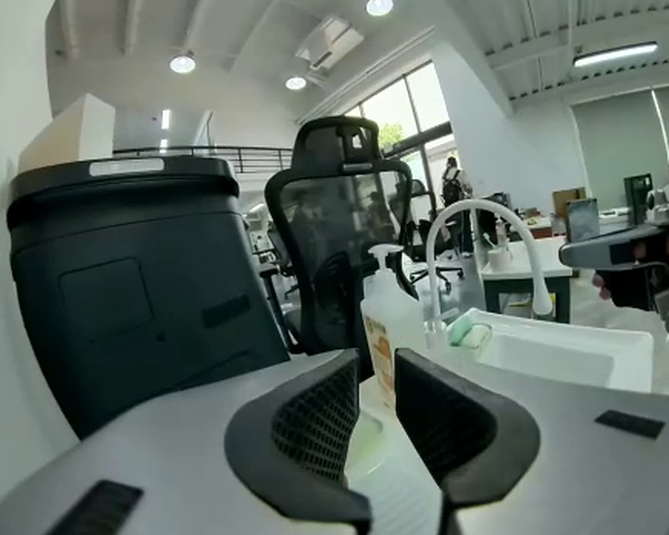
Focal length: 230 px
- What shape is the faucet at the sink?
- It is a tall, curved arch that bends over like a hook.
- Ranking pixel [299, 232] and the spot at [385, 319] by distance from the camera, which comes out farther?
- pixel [299, 232]
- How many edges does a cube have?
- Twelve
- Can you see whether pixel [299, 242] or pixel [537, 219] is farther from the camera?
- pixel [537, 219]
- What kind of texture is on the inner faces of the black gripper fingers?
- A grid-like mesh
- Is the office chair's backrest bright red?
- No, it's black
